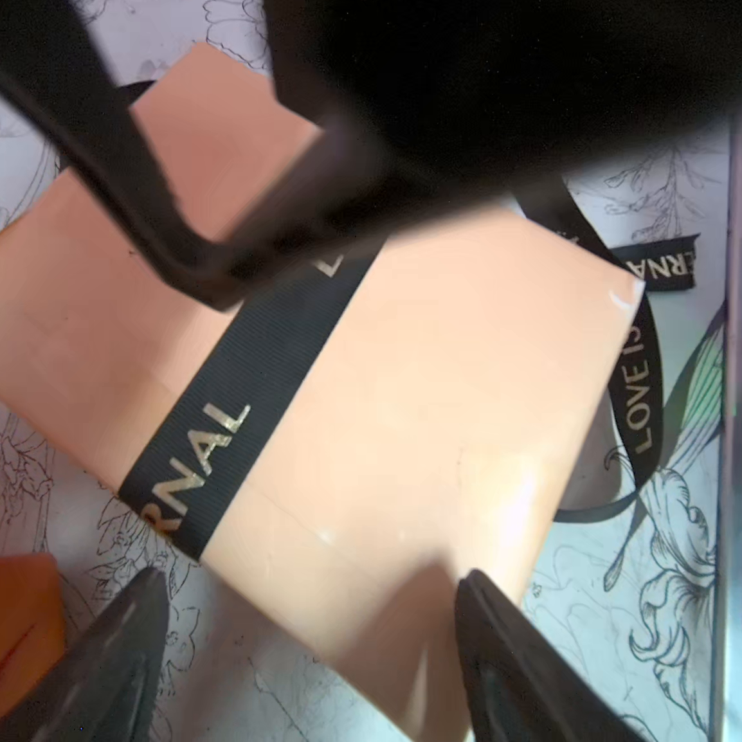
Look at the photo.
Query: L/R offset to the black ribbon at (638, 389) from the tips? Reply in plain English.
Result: The side-to-side move that centers the gripper on the black ribbon at (638, 389) is 0.138 metres to the right.
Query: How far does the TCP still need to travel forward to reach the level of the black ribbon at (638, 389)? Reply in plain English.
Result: The axial distance from the jaws to the black ribbon at (638, 389) is 0.095 metres.
